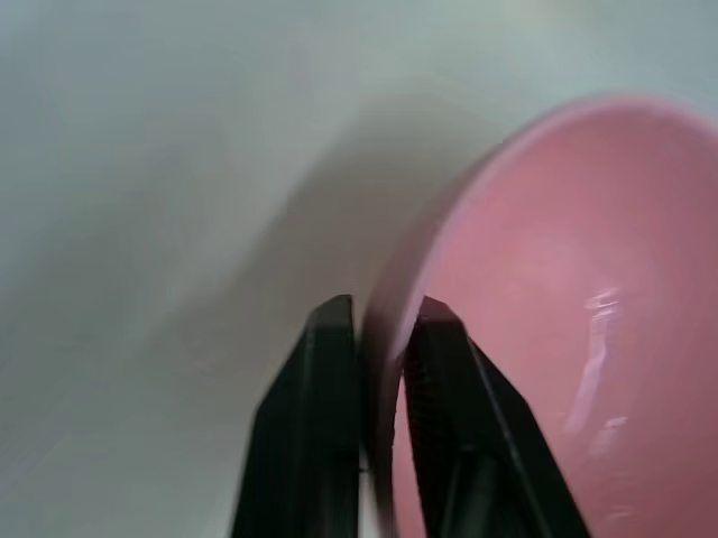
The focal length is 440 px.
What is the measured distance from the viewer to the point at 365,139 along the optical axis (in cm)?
13.9

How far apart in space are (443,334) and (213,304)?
7.1 centimetres

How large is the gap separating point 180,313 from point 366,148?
73mm

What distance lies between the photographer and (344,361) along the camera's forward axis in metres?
0.07

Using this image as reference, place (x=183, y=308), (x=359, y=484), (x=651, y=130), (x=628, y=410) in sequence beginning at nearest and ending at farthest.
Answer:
(x=359, y=484), (x=651, y=130), (x=183, y=308), (x=628, y=410)

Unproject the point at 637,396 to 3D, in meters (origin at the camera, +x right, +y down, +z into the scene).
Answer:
(0.095, 0.043, 0.146)

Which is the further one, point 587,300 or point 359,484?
point 587,300

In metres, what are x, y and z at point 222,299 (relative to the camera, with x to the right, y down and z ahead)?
(-0.035, 0.009, 0.120)

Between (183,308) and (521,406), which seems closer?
(521,406)

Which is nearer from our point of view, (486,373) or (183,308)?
(486,373)

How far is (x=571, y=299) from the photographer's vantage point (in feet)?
0.46

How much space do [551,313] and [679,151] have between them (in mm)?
59

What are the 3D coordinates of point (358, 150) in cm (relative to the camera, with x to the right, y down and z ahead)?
(0.2, -3.7, 13.8)

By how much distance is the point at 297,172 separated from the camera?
0.431 feet

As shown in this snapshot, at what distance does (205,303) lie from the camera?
118mm

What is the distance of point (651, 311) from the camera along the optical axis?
0.14 metres

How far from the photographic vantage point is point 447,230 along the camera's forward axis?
77 mm

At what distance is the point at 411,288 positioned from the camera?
0.237 ft

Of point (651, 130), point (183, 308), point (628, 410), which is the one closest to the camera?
point (651, 130)

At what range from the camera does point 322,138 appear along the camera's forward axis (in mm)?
134

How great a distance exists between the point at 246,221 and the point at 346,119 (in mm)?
45

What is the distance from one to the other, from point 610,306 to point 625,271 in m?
0.01

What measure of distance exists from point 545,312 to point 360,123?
82mm
